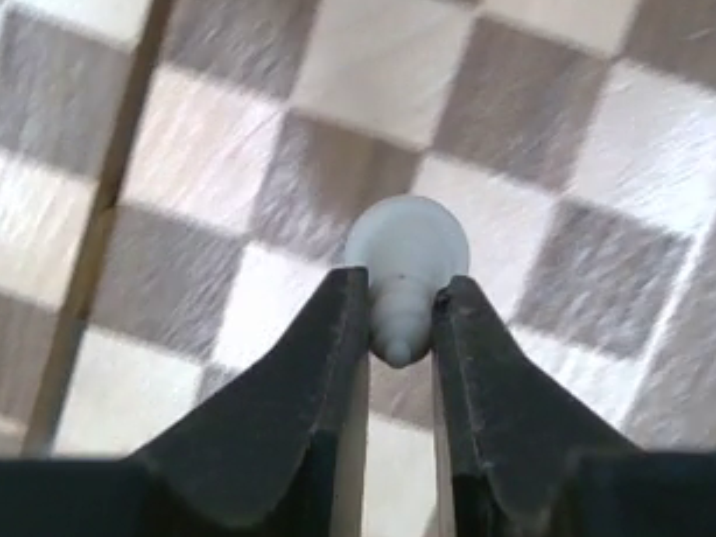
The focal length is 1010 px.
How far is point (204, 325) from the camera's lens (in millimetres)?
226

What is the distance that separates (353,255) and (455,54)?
63mm

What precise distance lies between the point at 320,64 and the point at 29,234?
2.92 inches

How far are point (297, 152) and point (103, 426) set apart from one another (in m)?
0.08

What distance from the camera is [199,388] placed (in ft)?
0.76

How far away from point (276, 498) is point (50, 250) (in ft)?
0.55

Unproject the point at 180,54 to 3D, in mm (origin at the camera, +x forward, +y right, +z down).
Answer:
(204, -36, -44)

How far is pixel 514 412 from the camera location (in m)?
0.09

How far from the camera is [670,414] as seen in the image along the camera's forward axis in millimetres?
226

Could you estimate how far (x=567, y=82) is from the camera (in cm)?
20.1

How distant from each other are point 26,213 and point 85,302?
23mm

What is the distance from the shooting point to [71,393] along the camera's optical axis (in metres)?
0.23

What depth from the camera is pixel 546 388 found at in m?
0.10

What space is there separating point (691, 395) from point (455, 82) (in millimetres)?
88

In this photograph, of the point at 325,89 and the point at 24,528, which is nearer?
the point at 24,528

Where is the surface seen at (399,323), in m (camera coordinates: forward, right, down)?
(0.143, 0.006, 0.007)

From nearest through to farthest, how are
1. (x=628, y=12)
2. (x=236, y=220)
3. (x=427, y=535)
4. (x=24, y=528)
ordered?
(x=24, y=528), (x=628, y=12), (x=236, y=220), (x=427, y=535)

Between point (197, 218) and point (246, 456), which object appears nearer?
point (246, 456)

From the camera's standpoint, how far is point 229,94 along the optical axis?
0.21m

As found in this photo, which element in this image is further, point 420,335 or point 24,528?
point 420,335

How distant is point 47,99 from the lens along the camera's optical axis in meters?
0.21

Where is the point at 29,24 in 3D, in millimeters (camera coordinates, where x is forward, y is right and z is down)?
(205, -67, -50)

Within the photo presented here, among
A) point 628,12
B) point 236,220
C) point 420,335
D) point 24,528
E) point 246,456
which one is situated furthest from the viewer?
point 236,220
